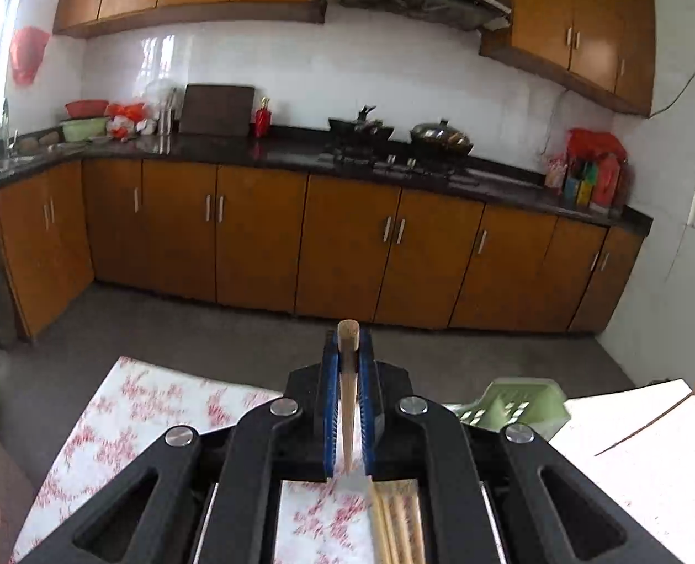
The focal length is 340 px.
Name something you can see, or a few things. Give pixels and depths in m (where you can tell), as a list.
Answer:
- pale green perforated utensil holder (516,401): 0.331 m
- floral tablecloth (139,409): 0.362 m
- wooden chopstick (348,392)

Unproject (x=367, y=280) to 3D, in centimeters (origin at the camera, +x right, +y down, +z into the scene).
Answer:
(8.9, -0.5, 152.3)

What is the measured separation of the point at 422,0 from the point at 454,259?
1.233 meters

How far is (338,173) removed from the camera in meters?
1.283

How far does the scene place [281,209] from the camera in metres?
1.349

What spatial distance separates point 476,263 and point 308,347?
84.9 cm

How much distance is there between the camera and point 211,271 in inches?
58.46

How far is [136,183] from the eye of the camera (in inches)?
49.73

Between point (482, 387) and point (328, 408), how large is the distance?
1497 mm

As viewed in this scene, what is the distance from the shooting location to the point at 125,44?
4.555 feet

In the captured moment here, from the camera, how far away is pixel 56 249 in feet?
3.699

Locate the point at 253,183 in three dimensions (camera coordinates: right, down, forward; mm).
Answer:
(-378, -392, 1290)

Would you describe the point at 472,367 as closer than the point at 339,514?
No

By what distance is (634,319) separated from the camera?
1488 mm

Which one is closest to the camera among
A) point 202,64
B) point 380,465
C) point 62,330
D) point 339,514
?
point 380,465

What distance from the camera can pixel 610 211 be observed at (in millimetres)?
1548

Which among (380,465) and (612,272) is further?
(612,272)

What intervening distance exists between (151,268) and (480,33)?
217.4 cm
